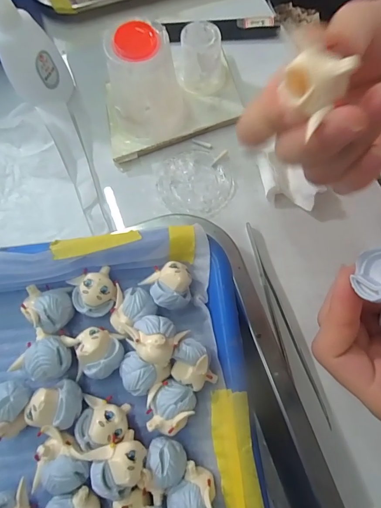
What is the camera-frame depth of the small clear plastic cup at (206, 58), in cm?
24.7
